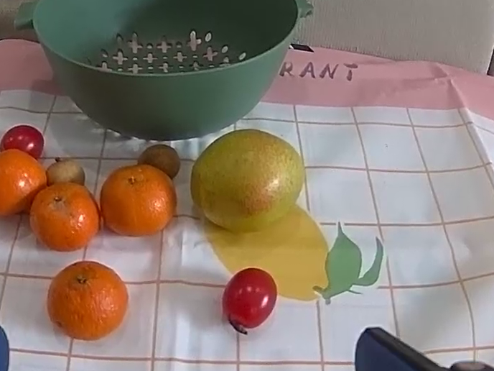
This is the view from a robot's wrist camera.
Prompt: If arms enter from the left and right edges of the photo and the nearer arm always does the grasp, should the right arm take the green colander?
Response: no

Prompt: Should the camera pan left to bring the green colander to the centre of the shot?
Response: yes

Prompt: Starting at the camera, which would the arm touch after the shorter straight move, the round pear or the green colander?
Response: the round pear

Prompt: Stretching a string straight from the camera to each, which of the round pear or the green colander needs less string?
Response: the round pear

Prompt: If this photo were rotated 180 degrees, which would then sit nearer the bottom edge, the green colander or the round pear?
Response: the green colander

Prompt: Trimming the image from the bottom edge upward, which of the round pear or the green colander stays visible longer?
Response: the green colander

